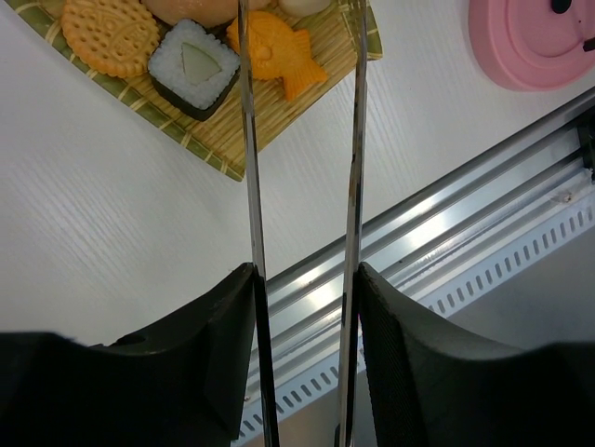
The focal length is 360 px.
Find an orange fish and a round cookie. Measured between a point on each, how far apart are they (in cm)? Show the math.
Orange fish: pixel (280, 50), depth ≈ 21.1 cm
Round cookie: pixel (112, 34), depth ≈ 19.0 cm
Offset across the image ≈ 8.8 cm
Depth offset = 21.1 - 19.0 = 2.1 cm
Total distance = √(offset across the image² + depth offset²) = √(8.8² + 2.1²) = 9.0 cm
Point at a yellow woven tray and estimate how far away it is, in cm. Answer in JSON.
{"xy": [216, 140], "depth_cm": 22.8}
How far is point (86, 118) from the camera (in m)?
0.230
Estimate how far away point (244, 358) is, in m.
0.120
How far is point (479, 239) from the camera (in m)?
0.337
